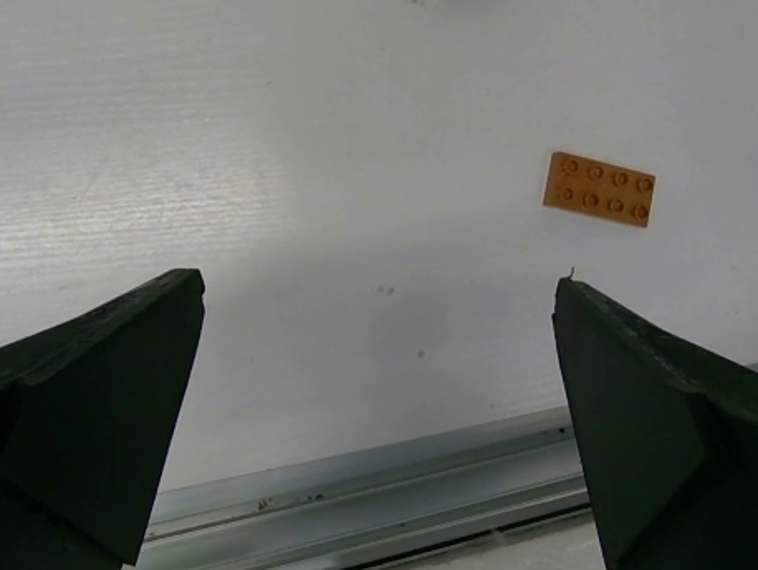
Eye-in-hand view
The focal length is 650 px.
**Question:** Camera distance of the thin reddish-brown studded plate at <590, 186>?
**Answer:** 0.374 metres.

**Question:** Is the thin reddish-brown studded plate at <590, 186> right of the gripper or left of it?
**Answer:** Right.

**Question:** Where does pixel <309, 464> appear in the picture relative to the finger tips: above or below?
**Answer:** Below.

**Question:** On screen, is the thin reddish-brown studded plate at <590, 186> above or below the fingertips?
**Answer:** Above.

